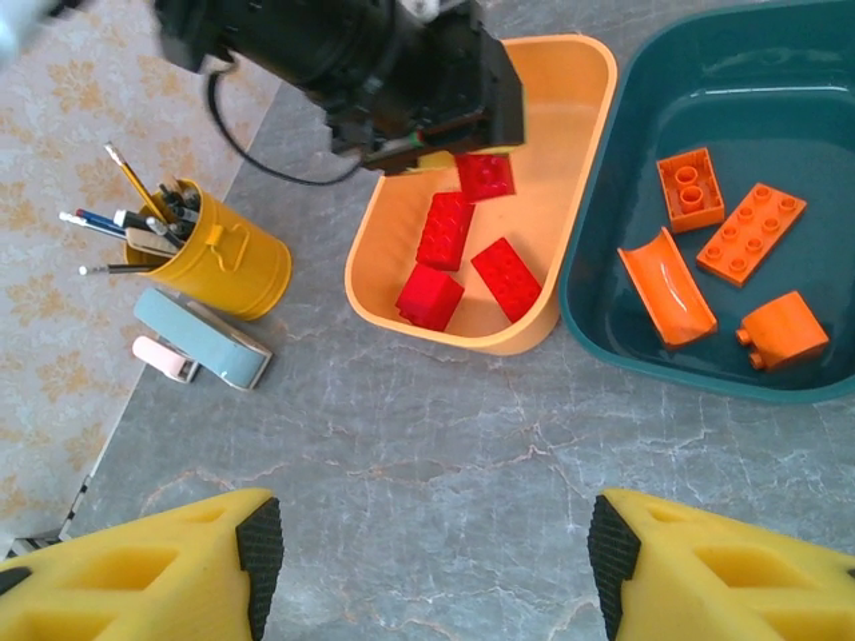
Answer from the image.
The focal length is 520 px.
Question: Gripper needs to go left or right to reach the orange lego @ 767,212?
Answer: right

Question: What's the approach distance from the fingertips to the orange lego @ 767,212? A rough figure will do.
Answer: ~25 cm

